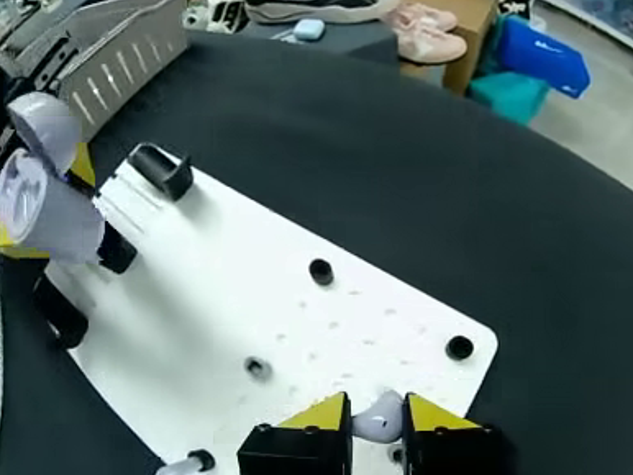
How far does the spot at pixel (212,271) lie from the point of view of this shot? In cm, please.

19.6 cm

How far does the spot at pixel (269,307) lie from the point of view of this shot? In cm, please.

18.1 cm

How far does the spot at pixel (176,41) lie from the point of view of this shot? In cm, please.

33.4 cm

How far does the spot at pixel (227,0) lie from the point of view of this shot? In cm, please.

65.3 cm

How far does the spot at pixel (451,203) lie from the point of view of this shot? In cm, please.

20.7 cm

